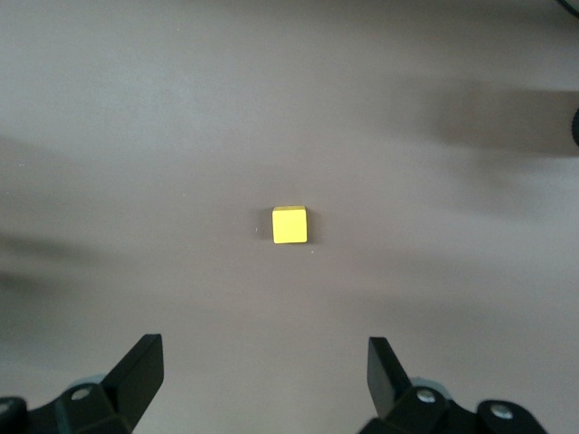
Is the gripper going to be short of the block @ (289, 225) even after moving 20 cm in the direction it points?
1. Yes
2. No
1

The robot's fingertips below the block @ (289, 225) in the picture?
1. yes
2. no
1

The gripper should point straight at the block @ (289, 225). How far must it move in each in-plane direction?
1.1 cm to the right, then 0.7 cm up

